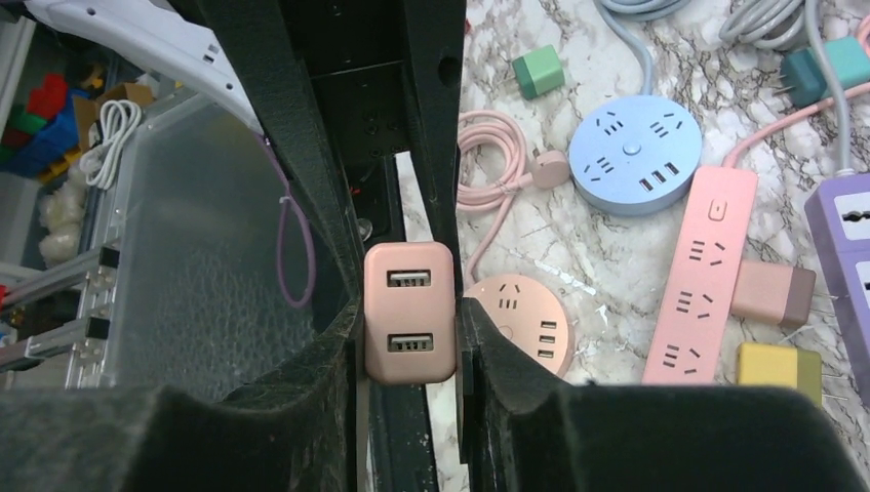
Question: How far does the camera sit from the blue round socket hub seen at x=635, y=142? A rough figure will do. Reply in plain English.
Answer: Along the camera's viewing axis, the blue round socket hub seen at x=635, y=142 is 39 cm out.

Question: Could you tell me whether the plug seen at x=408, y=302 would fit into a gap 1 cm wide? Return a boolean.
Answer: False

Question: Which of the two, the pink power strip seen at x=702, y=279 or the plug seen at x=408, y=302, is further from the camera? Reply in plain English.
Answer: Of the pink power strip seen at x=702, y=279 and the plug seen at x=408, y=302, the one farther from the camera is the pink power strip.

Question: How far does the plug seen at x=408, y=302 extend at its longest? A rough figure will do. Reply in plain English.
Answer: At full length, the plug seen at x=408, y=302 measures close to 4 cm.

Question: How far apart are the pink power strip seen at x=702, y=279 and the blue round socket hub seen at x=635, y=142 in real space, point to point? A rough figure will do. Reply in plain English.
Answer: In the real scene, the pink power strip seen at x=702, y=279 and the blue round socket hub seen at x=635, y=142 are separated by 13 cm, point to point.

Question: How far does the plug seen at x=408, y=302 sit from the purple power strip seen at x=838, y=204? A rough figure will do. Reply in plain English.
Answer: The vector from the purple power strip seen at x=838, y=204 to the plug seen at x=408, y=302 has a length of 35 cm.

